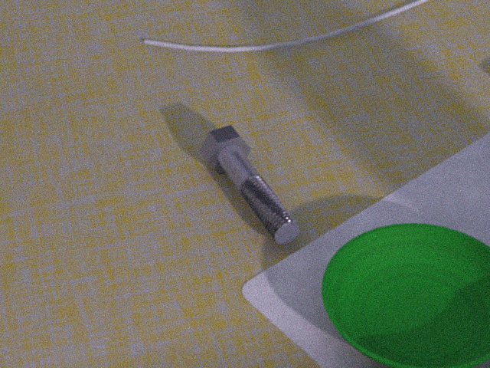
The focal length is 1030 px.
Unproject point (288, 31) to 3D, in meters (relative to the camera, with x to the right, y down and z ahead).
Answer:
(0.039, -0.137, 0.933)

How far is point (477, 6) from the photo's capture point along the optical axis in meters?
0.959

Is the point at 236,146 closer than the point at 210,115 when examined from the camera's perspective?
Yes

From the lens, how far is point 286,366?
64.7 centimetres

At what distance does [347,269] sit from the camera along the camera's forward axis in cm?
68.5

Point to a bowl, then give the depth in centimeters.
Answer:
[412, 296], 68.3 centimeters

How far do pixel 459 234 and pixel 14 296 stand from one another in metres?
0.302

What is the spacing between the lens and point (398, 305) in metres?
0.677

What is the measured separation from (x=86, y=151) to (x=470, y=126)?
1.001 feet

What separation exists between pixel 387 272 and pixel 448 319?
5.3 centimetres

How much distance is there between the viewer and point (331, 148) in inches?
31.80

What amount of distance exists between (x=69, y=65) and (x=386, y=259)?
0.355 m

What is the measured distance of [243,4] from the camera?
3.179ft

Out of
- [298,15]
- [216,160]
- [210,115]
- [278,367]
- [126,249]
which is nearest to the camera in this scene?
[278,367]

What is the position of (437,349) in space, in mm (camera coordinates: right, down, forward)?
(121, 104, 649)

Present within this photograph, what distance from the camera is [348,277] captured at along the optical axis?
2.242ft

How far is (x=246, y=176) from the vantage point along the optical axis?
2.450 ft

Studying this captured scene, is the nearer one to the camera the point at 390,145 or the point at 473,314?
the point at 473,314
